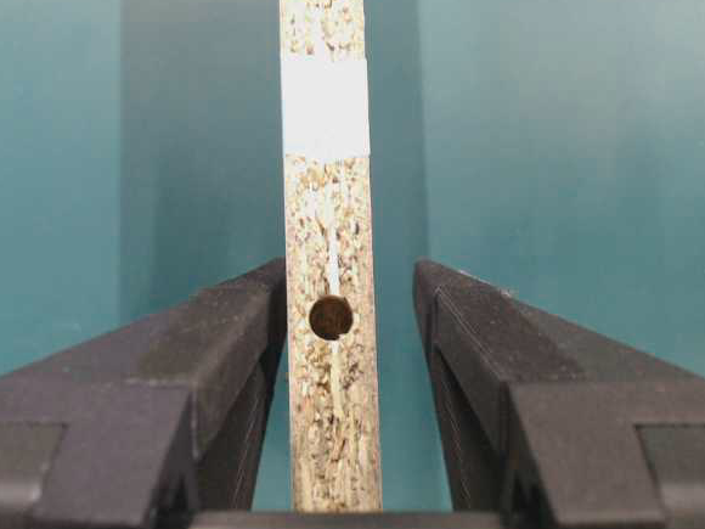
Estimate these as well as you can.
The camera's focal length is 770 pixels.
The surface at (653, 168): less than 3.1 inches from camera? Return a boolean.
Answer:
False
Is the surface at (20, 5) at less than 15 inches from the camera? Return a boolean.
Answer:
True
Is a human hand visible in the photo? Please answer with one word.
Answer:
No
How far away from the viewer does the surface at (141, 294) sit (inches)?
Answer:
6.9 inches
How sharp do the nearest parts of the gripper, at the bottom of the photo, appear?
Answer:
Somewhat blurred
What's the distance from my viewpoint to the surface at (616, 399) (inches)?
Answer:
3.2 inches
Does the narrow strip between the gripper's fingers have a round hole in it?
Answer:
Yes, it does.
